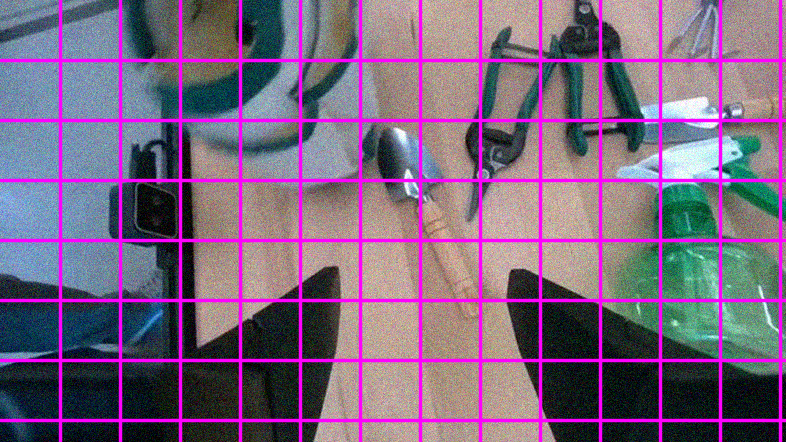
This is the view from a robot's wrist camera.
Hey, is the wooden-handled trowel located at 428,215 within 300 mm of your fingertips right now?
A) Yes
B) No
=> A) Yes
